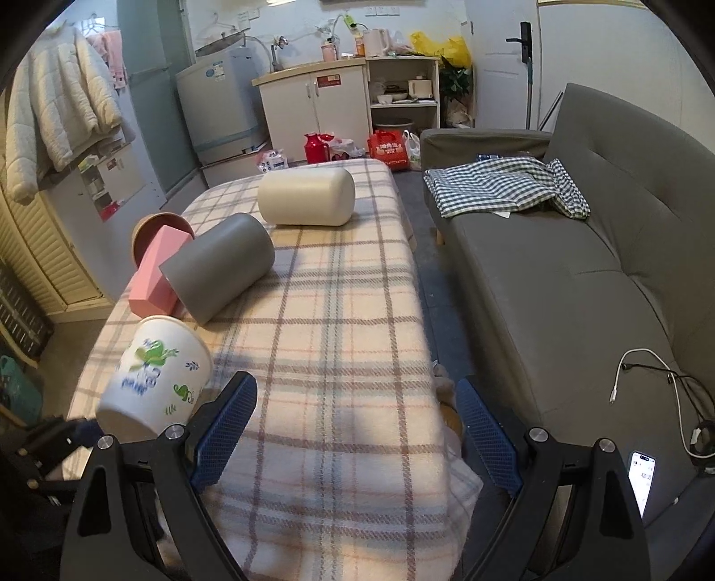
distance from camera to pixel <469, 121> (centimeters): 170.6
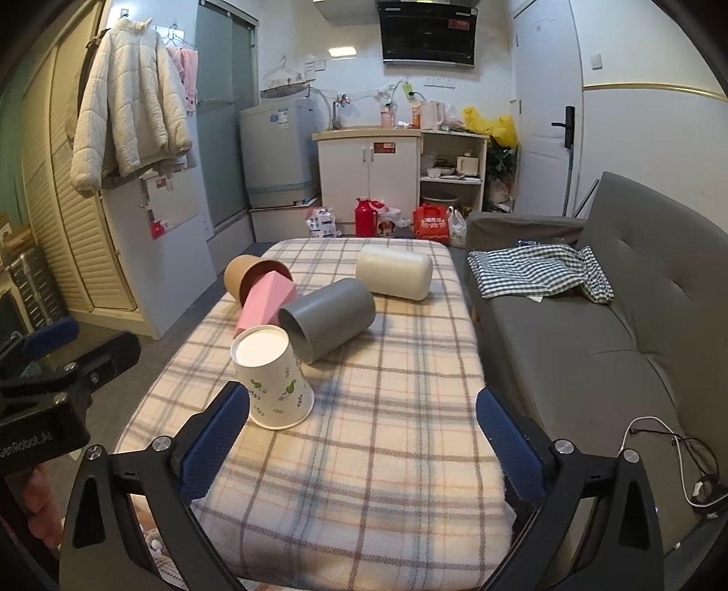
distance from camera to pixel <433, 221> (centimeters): 180.6
